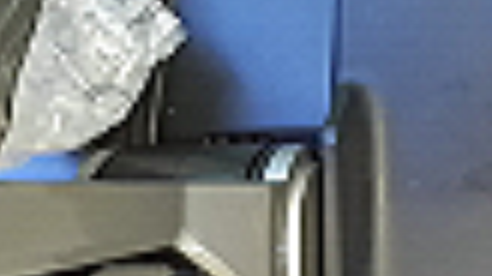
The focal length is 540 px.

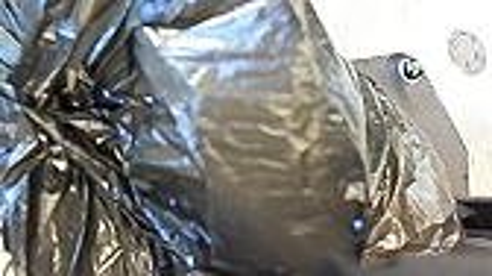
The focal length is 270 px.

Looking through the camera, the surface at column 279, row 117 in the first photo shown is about 47.6 cm away.
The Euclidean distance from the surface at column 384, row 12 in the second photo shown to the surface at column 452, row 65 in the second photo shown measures 31.1 cm.
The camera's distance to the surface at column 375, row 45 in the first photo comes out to 41.4 cm.
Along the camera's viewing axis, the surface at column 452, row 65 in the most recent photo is 94.7 cm out.
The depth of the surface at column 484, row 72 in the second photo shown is 97.1 cm.
